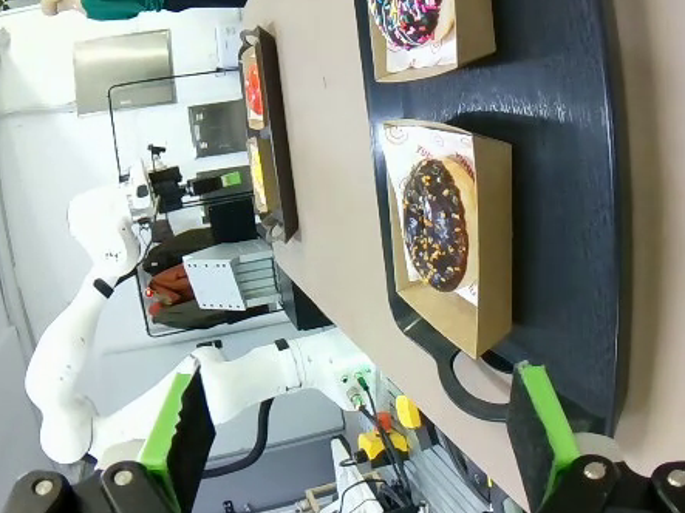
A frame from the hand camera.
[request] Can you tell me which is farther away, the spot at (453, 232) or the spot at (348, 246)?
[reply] spot at (348, 246)
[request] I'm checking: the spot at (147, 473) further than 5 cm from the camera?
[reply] Yep
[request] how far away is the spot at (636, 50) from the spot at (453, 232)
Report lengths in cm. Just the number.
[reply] 16.9
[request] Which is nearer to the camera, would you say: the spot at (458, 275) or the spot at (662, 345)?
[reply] spot at (662, 345)
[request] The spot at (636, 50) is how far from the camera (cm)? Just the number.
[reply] 21.8
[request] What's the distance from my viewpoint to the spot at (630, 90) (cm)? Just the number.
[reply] 22.9
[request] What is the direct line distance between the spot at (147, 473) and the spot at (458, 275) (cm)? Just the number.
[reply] 28.9
